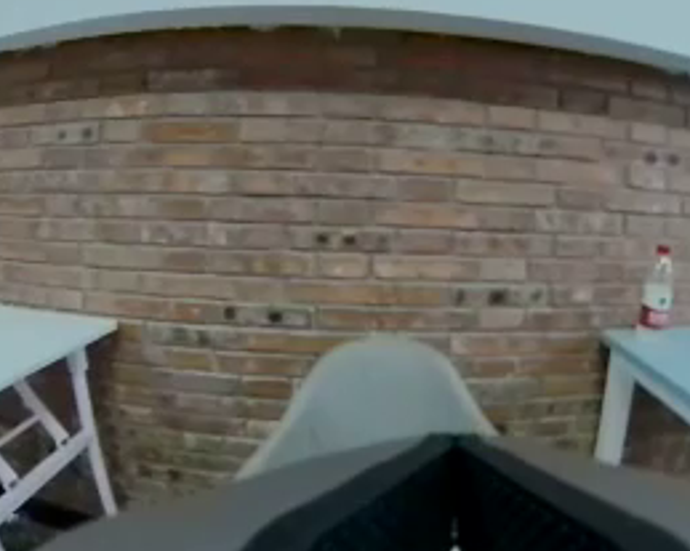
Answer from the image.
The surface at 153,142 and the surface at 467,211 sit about 29.1 inches from each other.
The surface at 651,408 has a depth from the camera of 34.5 inches.
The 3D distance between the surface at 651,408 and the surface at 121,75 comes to 63.7 inches.
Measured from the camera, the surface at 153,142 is 35.4 inches away.
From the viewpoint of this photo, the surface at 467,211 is 33.2 inches away.
